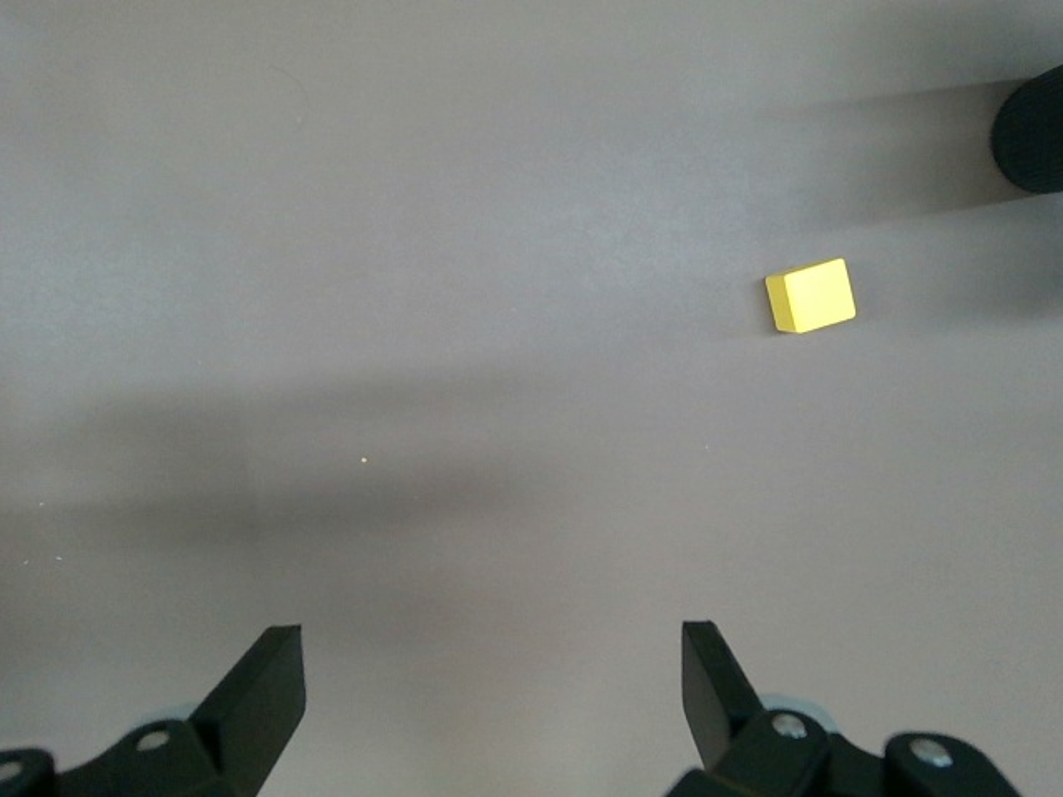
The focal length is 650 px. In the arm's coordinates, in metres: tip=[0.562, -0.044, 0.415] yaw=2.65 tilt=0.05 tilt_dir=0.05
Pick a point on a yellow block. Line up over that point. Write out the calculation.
Yellow block: at (808, 294)
Going straight down, the gripper lands at: (539, 401)
Offset right in the image ≈ 0.218 m
Offset up in the image ≈ 0.092 m
Image right, in the arm's axes = (cos(yaw), sin(yaw)) = (cos(2.65), sin(2.65)) = (-0.882, 0.472)
Image up, in the arm's axes = (-sin(yaw), cos(yaw)) = (-0.472, -0.882)
Move = offset right × image right + offset up × image up = 0.218 × (-0.882, 0.472) + 0.092 × (-0.472, -0.882) = (-0.236, 0.022) m
Goal = tip + move = (0.562, -0.044) + (-0.236, 0.022) = (0.326, -0.022) m
Length of the move = √((-0.236)² + 0.022²) = 0.237 m
Lined up already (within 0.02 m)? 0.237 ≥ 0.02, so no
